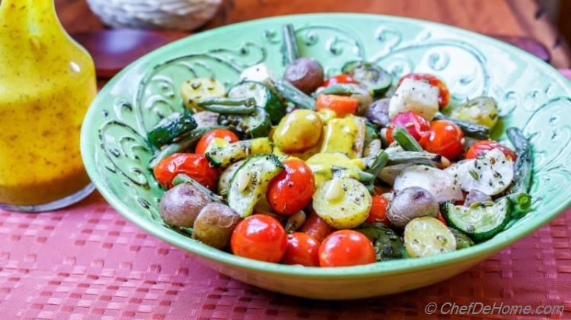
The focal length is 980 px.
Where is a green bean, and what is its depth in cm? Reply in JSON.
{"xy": [181, 144], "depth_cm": 50.3}
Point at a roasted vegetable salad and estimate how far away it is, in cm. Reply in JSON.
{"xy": [336, 165], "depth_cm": 46.6}
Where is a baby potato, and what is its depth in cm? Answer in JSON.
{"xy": [342, 203], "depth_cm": 43.7}
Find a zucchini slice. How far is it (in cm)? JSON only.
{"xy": [479, 218], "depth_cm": 44.1}
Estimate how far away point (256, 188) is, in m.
0.440
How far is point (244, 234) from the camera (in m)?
0.414
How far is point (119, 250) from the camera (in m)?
0.478
